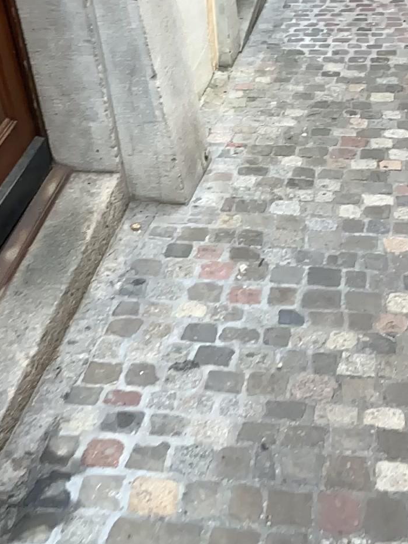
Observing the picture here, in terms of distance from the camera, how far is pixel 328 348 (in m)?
2.44

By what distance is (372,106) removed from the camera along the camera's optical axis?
384 cm

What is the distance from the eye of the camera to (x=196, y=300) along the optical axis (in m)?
2.66

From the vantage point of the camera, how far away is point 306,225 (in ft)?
9.77

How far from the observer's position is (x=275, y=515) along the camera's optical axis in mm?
1989

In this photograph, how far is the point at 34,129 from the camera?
300 cm

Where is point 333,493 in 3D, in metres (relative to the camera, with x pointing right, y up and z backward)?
(0.27, -0.46, -2.03)

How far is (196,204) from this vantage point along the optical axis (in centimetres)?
312

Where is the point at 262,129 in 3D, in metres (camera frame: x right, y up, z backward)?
(0.23, 0.57, -3.69)

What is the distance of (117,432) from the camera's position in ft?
7.33

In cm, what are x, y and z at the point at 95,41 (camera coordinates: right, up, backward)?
(-34, 71, -284)

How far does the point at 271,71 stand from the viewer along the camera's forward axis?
4.28m
